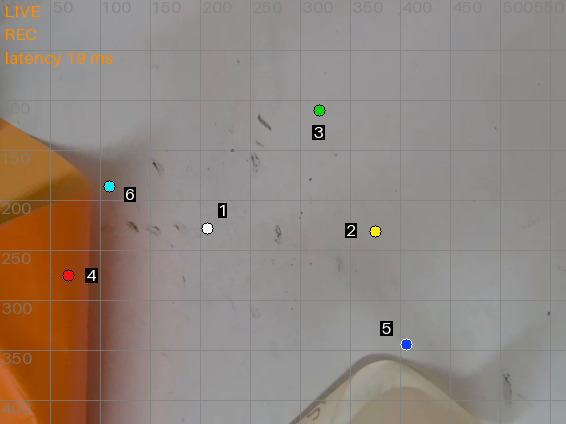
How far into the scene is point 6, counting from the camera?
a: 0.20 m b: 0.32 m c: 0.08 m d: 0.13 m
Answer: b: 0.32 m
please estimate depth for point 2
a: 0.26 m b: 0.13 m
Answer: a: 0.26 m
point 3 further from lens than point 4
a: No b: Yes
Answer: b: Yes
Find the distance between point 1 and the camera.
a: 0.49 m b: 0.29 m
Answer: b: 0.29 m
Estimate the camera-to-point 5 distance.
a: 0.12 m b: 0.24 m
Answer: b: 0.24 m
